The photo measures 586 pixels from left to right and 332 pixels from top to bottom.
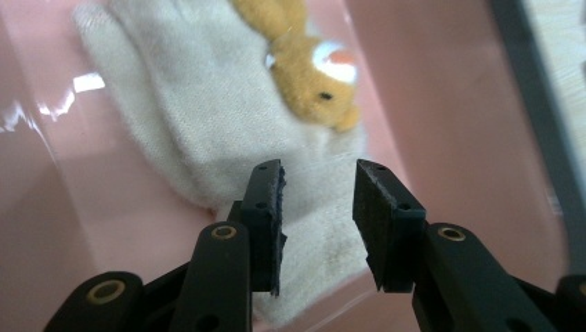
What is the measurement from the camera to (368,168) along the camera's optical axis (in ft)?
0.306

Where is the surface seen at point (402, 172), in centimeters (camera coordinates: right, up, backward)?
(7.1, -0.4, -19.1)

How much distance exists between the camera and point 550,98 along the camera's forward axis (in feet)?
0.390

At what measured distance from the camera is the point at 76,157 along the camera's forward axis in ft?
0.421

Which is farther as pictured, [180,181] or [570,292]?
[180,181]

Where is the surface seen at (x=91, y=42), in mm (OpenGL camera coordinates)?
(-81, 50, -121)

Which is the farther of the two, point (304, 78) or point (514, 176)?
point (514, 176)

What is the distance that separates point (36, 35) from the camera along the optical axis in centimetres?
12.7

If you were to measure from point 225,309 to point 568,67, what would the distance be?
0.340m

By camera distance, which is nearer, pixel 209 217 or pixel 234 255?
pixel 234 255

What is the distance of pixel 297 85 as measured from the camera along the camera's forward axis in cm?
11.3

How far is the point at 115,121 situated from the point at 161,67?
4.6cm

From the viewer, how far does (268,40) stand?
0.399 ft

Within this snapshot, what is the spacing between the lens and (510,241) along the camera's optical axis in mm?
145

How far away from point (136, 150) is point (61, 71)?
45 mm

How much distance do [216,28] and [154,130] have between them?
4.7 cm

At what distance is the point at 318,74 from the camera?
0.113 meters

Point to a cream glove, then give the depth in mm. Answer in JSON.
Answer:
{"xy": [201, 132], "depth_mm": 102}
